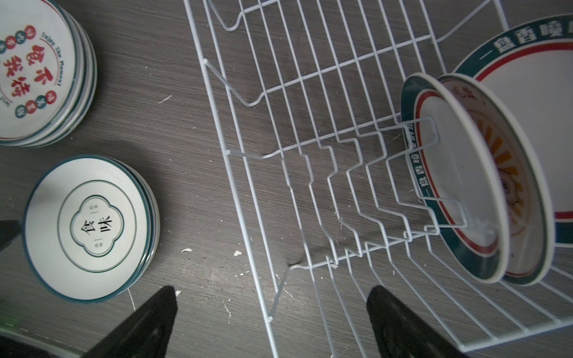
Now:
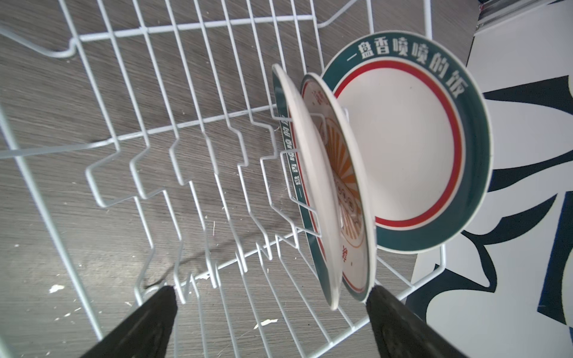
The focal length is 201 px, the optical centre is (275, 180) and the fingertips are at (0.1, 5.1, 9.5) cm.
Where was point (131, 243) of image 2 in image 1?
[281, 227]
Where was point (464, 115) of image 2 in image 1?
out of view
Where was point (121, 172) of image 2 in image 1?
[278, 175]
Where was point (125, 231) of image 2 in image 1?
[278, 218]
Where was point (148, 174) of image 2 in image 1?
[294, 176]
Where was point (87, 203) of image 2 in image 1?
[258, 196]
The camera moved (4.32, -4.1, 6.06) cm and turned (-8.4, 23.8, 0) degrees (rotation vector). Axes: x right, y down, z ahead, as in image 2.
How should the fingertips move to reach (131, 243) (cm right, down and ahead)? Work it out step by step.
Match in image 1: (281, 227)
Lens distortion: small
Corrected for the turn = (281, 227) rotated by (8.4, -23.8, 0) degrees = (194, 199)
Parallax in x = 194 - 131 = 63 px
Pixels from centre = 194 - 275 = -81 px
Depth = (focal length × move right - pixels from centre × move ahead) / parallax = (201 × 4.32 - (-81) × 6.06) / 63 = (868.32 - (-490.86)) / 63 = 1359.18 / 63 = 21.6 cm
Right of the camera ≈ -15.5 cm
Down from the camera ≈ 6.3 cm
From the fingertips = (right, down, depth) - fingertips = (-15.5, 6.3, 21.6) - (0.1, 5.1, 9.5) = (-15.6, 1.2, 12.1) cm
Would the fingertips close on that exact spot? no
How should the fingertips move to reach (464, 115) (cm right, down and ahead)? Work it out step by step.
Match in image 1: out of view, so can't triangulate
Depth by eye ≈ 12.0 cm
Right of the camera ≈ 11.3 cm
Down from the camera ≈ -3.7 cm
From the fingertips = (right, down, depth) - fingertips = (11.3, -3.7, 12.0) - (0.1, 5.1, 9.5) = (11.2, -8.8, 2.5) cm
Would the fingertips close on that exact spot? no
